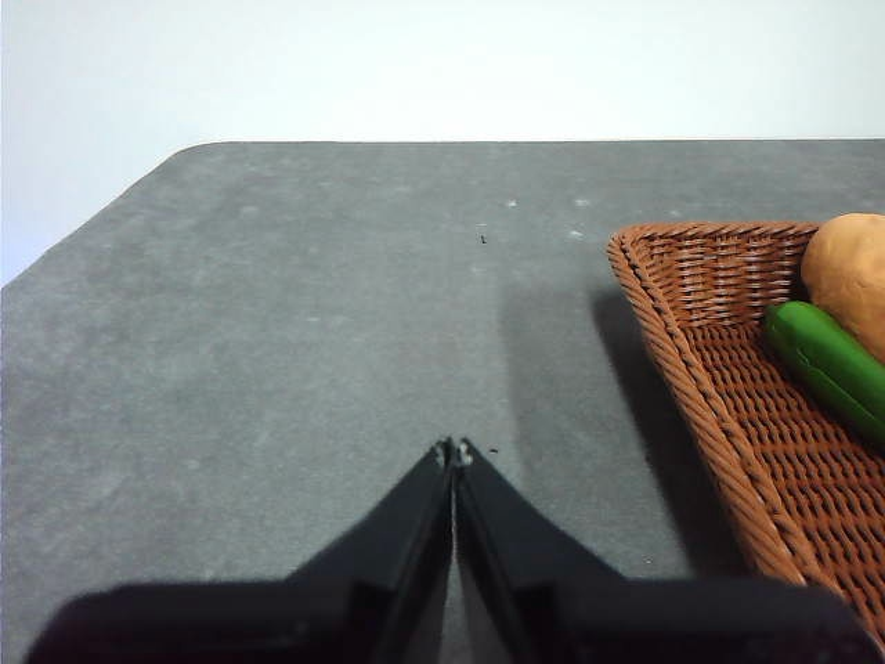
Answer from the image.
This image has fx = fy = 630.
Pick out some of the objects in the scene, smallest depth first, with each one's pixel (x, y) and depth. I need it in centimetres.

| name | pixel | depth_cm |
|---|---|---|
| brown wicker basket | [804, 500] | 26.1 |
| green cucumber | [846, 379] | 29.1 |
| round brown bread | [842, 267] | 32.9 |

